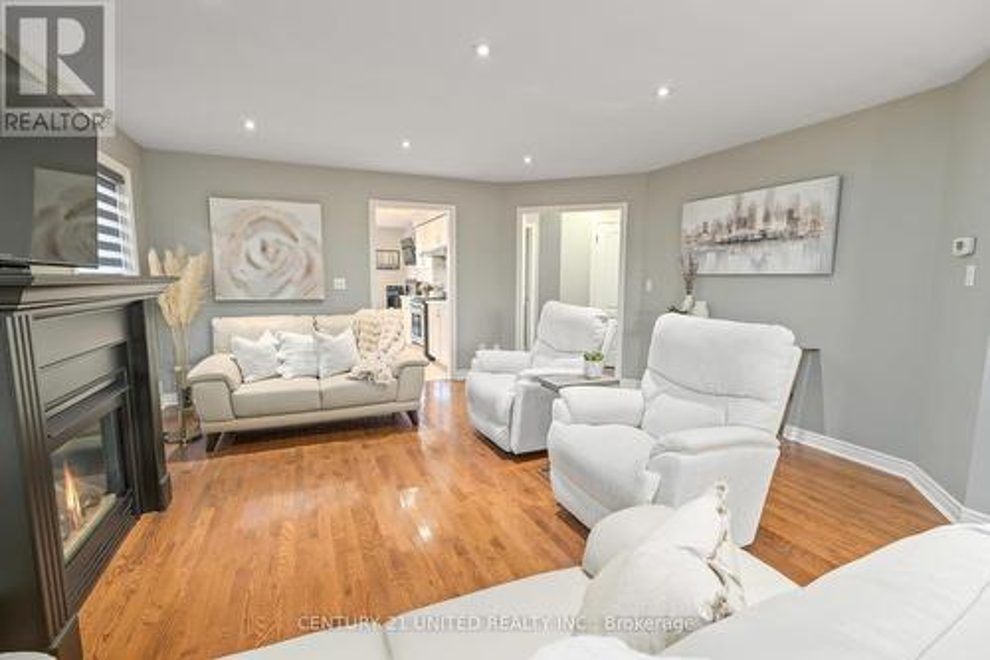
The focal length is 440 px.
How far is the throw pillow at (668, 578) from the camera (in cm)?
71.6
